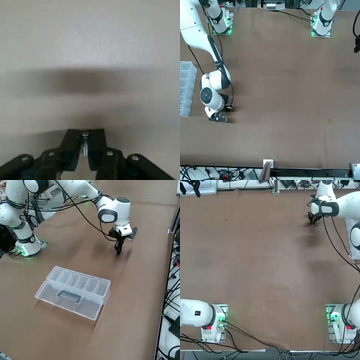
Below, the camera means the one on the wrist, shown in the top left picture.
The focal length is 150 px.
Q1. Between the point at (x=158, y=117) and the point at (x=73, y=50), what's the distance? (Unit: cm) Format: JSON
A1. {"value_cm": 12.1}

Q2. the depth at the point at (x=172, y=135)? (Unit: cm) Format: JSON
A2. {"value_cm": 16.5}

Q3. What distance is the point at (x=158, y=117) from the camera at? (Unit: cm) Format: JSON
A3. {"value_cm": 16.2}

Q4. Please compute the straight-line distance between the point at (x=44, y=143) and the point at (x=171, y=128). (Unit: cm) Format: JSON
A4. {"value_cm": 14.8}

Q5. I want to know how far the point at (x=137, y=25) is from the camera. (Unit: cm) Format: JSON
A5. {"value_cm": 14.8}

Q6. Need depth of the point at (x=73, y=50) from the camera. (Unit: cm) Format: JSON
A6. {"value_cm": 15.2}

